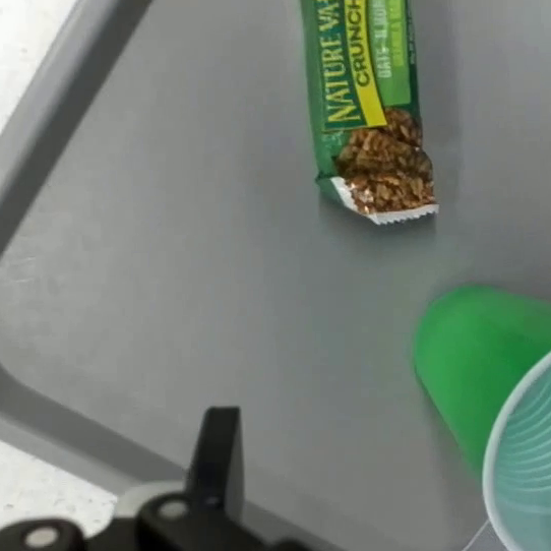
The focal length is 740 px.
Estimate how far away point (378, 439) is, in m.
0.357
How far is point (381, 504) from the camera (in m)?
0.369
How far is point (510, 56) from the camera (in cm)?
31.0
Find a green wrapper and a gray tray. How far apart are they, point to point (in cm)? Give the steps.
Green wrapper: at (361, 63), depth ≈ 27.4 cm
Gray tray: at (154, 287), depth ≈ 31.3 cm
Gap across the image ≈ 11.6 cm
Depth gap = 31.3 − 27.4 = 3.9 cm
Total distance = √(gap across the image² + depth gap²) = √(11.6² + 3.9²) = 12.2 cm
